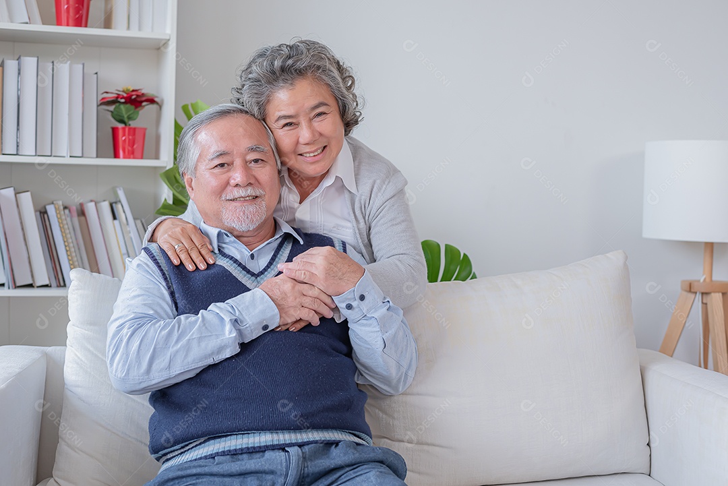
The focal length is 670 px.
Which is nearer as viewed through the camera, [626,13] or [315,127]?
[315,127]

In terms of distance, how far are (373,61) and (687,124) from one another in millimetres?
1422

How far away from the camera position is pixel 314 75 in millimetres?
1601

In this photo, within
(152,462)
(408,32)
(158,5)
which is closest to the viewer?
(152,462)

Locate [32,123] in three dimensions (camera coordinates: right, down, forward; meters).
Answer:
(-1.03, -0.37, 2.09)

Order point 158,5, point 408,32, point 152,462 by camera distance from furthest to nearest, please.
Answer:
1. point 408,32
2. point 158,5
3. point 152,462

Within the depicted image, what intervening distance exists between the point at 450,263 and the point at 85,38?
143 centimetres

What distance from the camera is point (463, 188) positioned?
107 inches

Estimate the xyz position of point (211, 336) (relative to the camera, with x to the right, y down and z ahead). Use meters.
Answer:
(-0.30, 0.18, 1.33)

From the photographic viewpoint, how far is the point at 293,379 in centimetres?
135

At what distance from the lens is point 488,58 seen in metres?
2.69

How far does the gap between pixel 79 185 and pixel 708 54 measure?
2629mm

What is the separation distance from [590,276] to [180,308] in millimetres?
1035

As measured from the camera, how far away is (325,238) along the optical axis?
1.65m

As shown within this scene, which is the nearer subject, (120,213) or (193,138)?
(193,138)

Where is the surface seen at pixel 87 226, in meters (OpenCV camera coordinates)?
(-0.92, -0.05, 2.25)

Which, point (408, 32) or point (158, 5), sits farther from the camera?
point (408, 32)

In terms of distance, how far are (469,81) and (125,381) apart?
1867 millimetres

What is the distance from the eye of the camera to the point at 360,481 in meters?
1.28

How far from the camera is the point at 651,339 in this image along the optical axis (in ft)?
9.80

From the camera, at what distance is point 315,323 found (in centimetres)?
143

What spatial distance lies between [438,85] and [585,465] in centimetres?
157

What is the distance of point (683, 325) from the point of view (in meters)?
2.69
